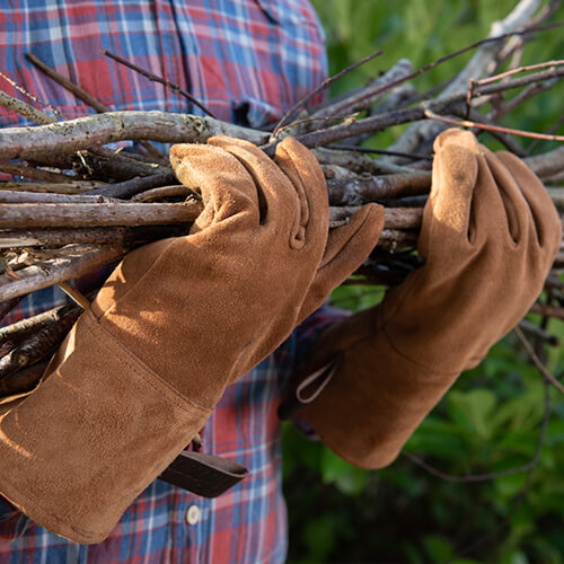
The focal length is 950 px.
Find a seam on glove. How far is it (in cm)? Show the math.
Location: (141, 367)
Edge pixels: (85, 313), (209, 413)
Size in pixels = √((209 - 85)² + (413 - 313)²) = 159 px
Actual size ≈ 11.4 cm
Depth = focal length · actual size / size in pixels = 950 · 11.4 / 159 = 68.1 cm
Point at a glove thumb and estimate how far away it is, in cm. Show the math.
Location: (344, 254)
Edge pixels: (300, 319), (379, 205)
Size in pixels = √((379 - 300)² + (319 - 205)²) = 139 px
Actual size ≈ 11.2 cm
Depth = focal length · actual size / size in pixels = 950 · 11.2 / 139 = 76.5 cm
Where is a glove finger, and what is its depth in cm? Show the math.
Location: (449, 197)
Edge pixels: (430, 258), (460, 144)
Size in pixels = √((460 - 430)² + (258 - 144)²) = 118 px
Actual size ≈ 10.0 cm
Depth = focal length · actual size / size in pixels = 950 · 10.0 / 118 = 80.5 cm
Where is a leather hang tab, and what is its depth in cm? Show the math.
Location: (203, 474)
Edge pixels: (164, 472), (247, 475)
Size in pixels = √((247 - 164)² + (475 - 472)²) = 83 px
Actual size ≈ 7.1 cm
Depth = focal length · actual size / size in pixels = 950 · 7.1 / 83 = 81.3 cm
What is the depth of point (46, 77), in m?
0.837
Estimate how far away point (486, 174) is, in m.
0.815
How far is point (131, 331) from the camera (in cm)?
67.9
